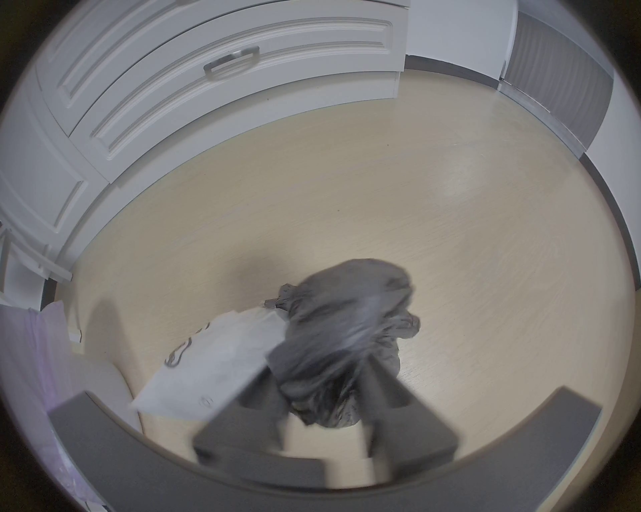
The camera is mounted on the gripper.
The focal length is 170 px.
[request] Need to know if the spot at (466, 236) is further from the camera than the spot at (439, 304). Format: JSON
[reply] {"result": true}
[request] What's the extra depth of the spot at (321, 144) beyond the spot at (398, 160) in millimetres? Format: JSON
[reply] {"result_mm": 36}
[request] Depth of the spot at (448, 280) from the viewer in millimetres? Format: JSON
[reply] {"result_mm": 155}
